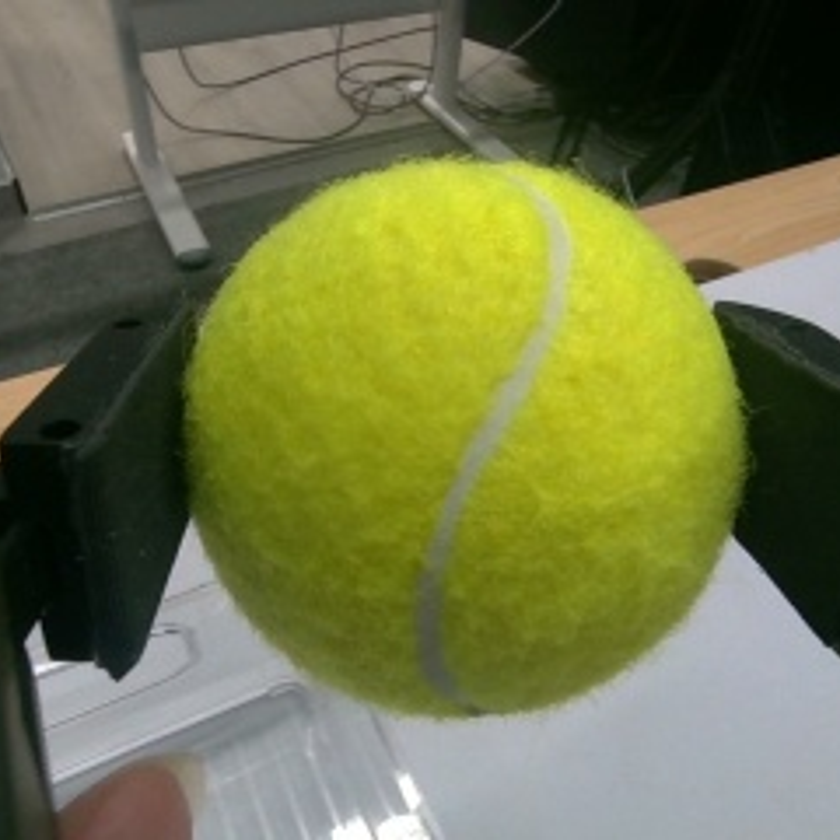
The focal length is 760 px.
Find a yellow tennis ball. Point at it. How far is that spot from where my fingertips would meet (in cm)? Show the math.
Where the fingertips would meet: at (436, 387), depth ≈ 10.8 cm
Yellow tennis ball: at (467, 411), depth ≈ 7.7 cm
Forward = object depth - fingertip depth = 7.7 - 10.8 = -3.1 cm
Right of the fingertips ≈ 0.2 cm
Down from the fingertips ≈ 0.4 cm
Total distance = √(forward² + right² + down²) = √((-3.1)² + 0.2² + 0.4²) = 3.1 cm
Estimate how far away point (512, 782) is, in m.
0.246
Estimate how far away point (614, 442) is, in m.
0.079
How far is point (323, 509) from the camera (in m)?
0.082
